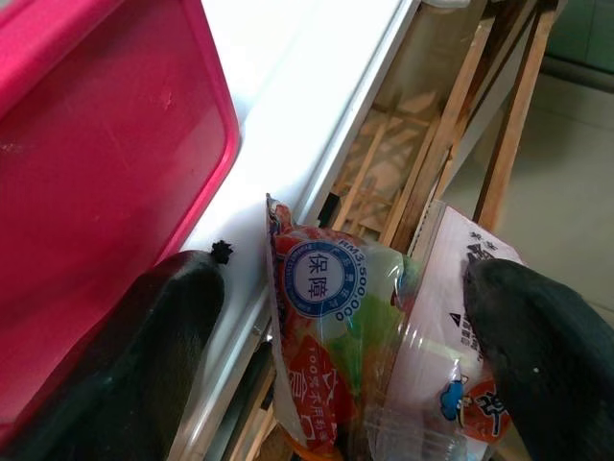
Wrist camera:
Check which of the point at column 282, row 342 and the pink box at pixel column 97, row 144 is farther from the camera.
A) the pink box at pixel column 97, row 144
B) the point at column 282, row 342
B
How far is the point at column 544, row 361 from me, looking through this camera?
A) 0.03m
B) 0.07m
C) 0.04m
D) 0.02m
B
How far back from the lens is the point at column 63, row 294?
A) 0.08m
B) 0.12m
A
